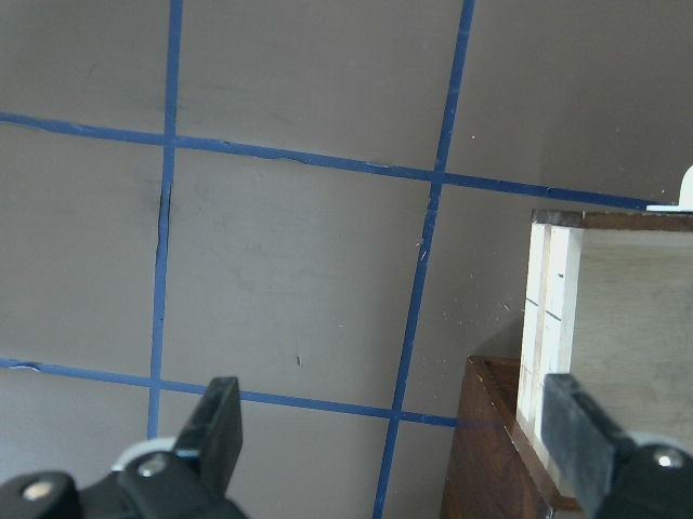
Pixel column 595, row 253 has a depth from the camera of 34.1 centimeters.
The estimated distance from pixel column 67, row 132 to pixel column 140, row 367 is 22.3 centimeters.
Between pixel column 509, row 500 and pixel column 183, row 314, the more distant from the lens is pixel column 183, row 314.
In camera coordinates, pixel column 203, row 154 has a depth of 44.2 centimeters.
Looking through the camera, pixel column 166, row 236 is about 45.5 centimeters away.
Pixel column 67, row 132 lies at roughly 43.8 centimeters from the camera.
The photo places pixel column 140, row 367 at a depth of 47.8 centimeters.
